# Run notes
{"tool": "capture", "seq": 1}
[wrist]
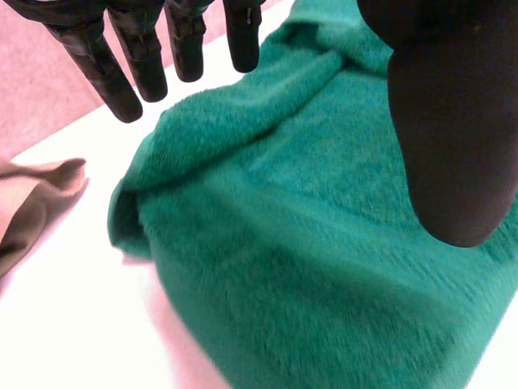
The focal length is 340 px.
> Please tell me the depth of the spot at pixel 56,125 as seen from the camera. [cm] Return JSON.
{"estimate_cm": 59.9}
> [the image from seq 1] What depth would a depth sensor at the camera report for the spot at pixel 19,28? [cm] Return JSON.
{"estimate_cm": 52.5}
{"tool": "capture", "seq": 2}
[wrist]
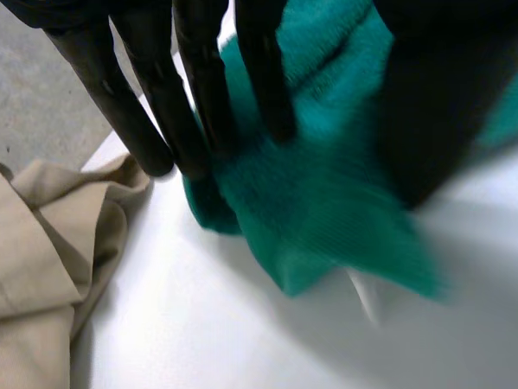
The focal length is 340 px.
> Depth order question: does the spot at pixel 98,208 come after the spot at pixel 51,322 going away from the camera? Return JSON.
{"estimate": true}
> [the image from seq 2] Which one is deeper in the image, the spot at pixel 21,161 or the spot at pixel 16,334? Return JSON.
{"estimate": "spot at pixel 21,161"}
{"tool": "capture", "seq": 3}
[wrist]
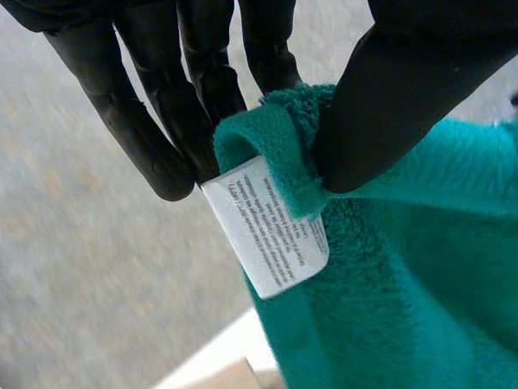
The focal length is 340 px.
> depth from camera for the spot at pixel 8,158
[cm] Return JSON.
{"estimate_cm": 58.2}
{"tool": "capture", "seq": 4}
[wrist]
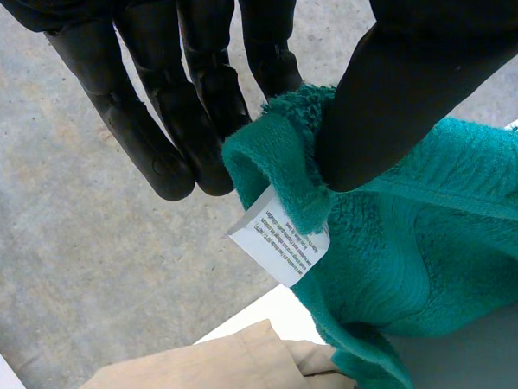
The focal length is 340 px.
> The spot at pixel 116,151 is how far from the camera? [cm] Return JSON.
{"estimate_cm": 59.1}
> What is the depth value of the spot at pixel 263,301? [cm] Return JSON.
{"estimate_cm": 65.7}
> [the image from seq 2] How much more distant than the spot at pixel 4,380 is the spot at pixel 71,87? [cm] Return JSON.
{"estimate_cm": 37.4}
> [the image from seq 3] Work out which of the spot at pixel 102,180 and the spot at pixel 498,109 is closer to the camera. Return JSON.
{"estimate": "spot at pixel 102,180"}
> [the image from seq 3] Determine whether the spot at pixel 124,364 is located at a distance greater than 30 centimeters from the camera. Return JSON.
{"estimate": true}
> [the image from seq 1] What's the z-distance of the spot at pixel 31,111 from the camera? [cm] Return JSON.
{"estimate_cm": 56.8}
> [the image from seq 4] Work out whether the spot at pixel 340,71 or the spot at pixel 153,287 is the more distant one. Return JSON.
{"estimate": "spot at pixel 340,71"}
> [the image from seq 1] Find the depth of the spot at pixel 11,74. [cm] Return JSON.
{"estimate_cm": 53.6}
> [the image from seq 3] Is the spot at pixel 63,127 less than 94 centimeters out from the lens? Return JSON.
{"estimate": true}
